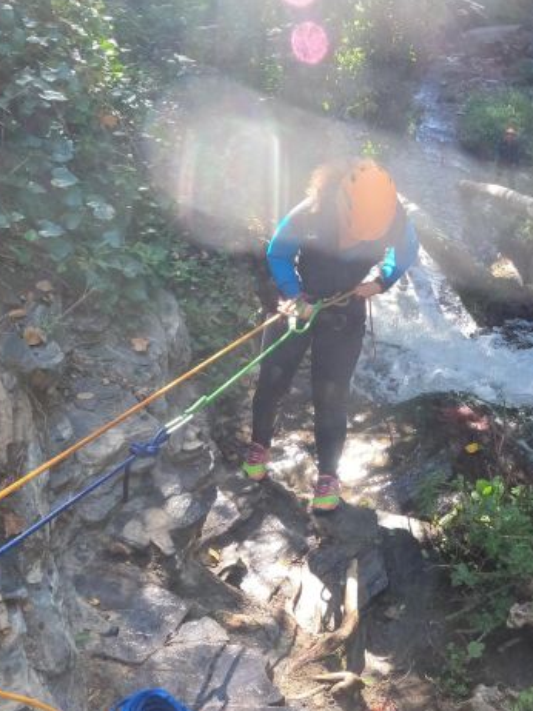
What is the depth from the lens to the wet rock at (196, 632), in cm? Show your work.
Edges: (170, 638), (229, 638)
True span across the line of sight ≈ 28.2 cm
Apparent span = 229 − 170 = 59 px
Focal length ≈ 800 px
Distance = focal length × true span ÷ apparent span = 800 × 28.2 ÷ 59 = 382.4 cm
